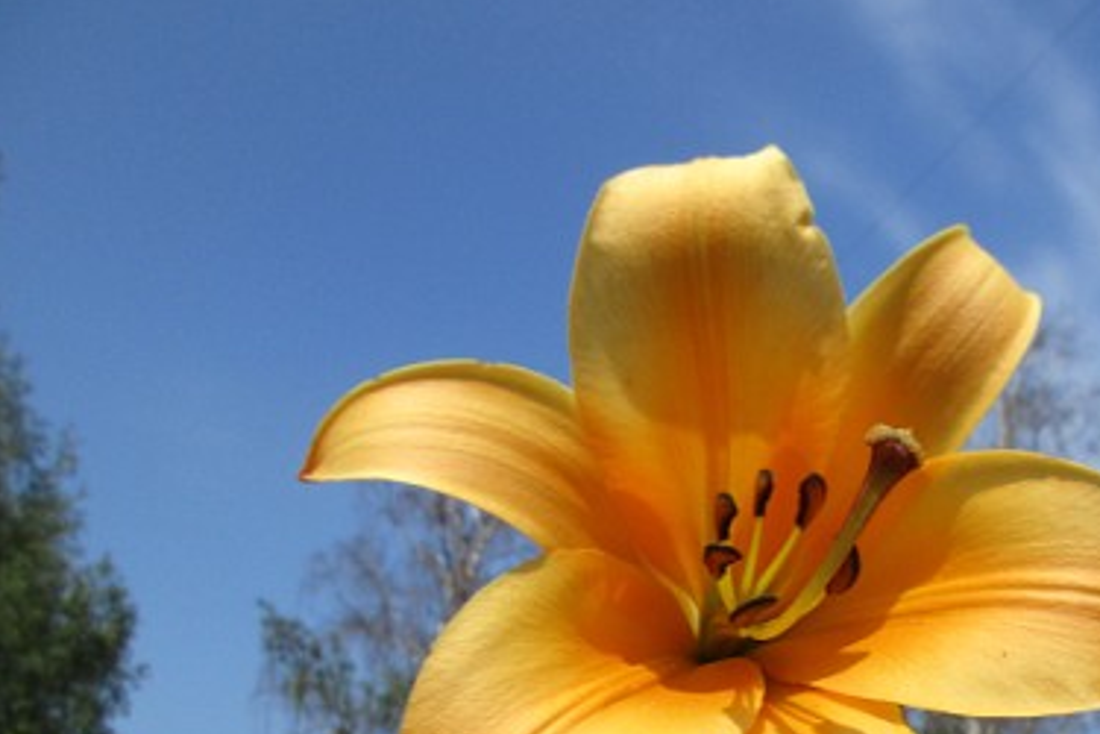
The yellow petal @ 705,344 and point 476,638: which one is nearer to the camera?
point 476,638
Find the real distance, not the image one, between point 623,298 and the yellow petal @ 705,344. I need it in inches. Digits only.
1.0
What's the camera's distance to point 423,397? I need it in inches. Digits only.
13.6
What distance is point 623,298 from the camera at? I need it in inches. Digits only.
14.3
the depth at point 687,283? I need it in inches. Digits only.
14.5
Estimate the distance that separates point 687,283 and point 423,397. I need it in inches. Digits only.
2.6
